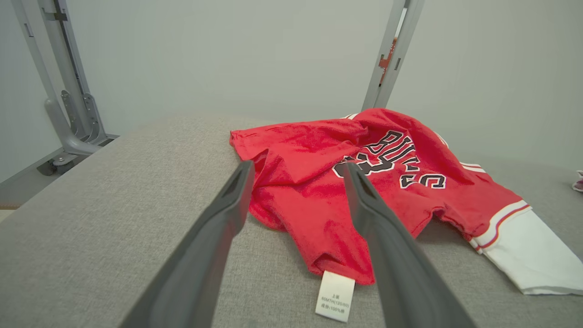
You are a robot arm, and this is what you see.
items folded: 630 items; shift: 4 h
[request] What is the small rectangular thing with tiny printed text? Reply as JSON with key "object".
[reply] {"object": "label"}
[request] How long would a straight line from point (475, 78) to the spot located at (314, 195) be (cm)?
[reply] 74.8 centimeters.
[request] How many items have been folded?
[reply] 630 items have been folded.
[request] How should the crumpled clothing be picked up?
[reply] Pinch a fold gently and lift slowly.
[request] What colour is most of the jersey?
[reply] Most of the jersey is red.
